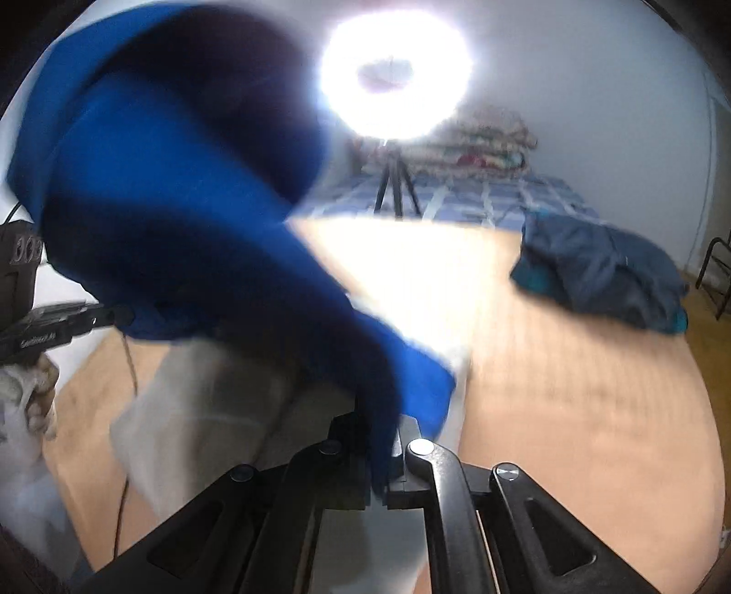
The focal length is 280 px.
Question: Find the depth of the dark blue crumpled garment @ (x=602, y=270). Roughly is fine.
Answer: 28cm

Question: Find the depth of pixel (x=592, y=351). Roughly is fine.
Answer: 25cm

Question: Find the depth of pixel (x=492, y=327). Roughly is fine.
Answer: 30cm

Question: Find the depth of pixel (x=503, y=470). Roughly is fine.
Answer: 6cm

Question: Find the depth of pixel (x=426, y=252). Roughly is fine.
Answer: 43cm

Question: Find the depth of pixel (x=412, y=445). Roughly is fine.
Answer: 8cm

